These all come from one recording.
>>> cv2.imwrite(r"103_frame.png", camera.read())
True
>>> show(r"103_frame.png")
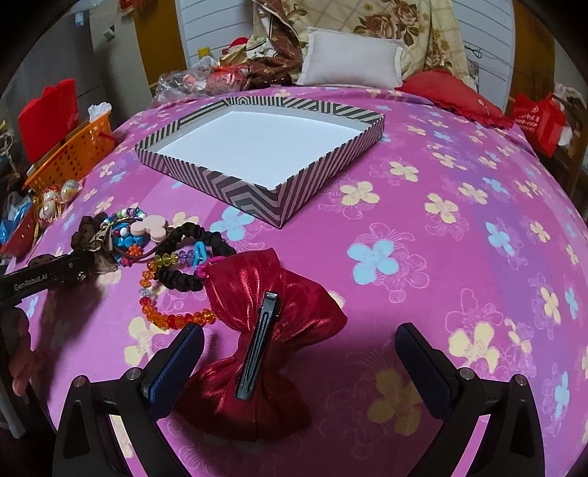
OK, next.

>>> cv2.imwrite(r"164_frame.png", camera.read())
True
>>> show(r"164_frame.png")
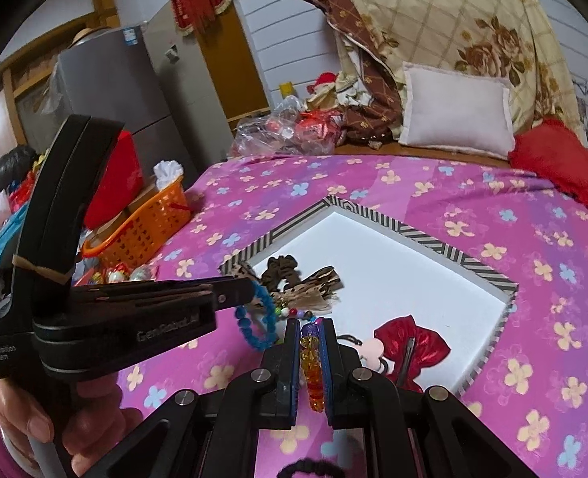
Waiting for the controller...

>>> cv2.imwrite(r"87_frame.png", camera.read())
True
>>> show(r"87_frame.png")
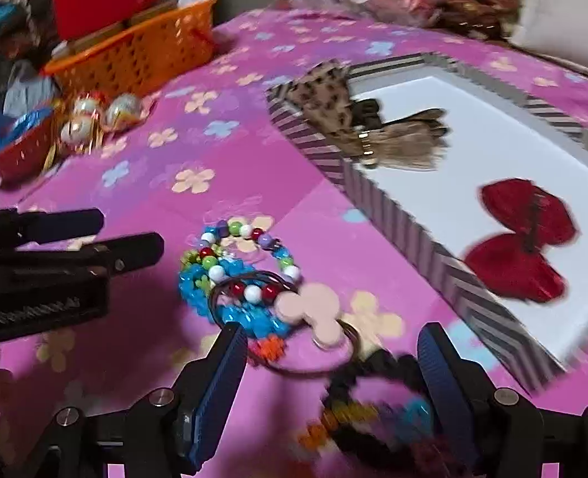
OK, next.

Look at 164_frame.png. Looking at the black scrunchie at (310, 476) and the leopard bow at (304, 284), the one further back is the leopard bow.
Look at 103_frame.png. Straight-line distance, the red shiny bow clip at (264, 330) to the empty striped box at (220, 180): 12.9 cm.
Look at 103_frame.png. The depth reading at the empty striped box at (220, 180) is 17.0 cm.
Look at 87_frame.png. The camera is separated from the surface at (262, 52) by 53.6 cm.
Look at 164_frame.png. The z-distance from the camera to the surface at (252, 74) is 108.0 cm.
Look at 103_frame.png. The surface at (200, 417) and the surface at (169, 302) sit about 8.6 cm from each other.
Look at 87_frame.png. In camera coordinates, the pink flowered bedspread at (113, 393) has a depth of 16.3 cm.
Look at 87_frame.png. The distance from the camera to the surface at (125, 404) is 15.8 cm.
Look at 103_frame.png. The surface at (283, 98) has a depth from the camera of 31.1 cm.
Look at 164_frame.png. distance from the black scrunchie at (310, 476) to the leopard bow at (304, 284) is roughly 21.1 cm
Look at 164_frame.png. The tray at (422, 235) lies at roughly 28.7 cm from the camera.
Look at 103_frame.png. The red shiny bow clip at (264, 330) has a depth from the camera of 10.2 cm.
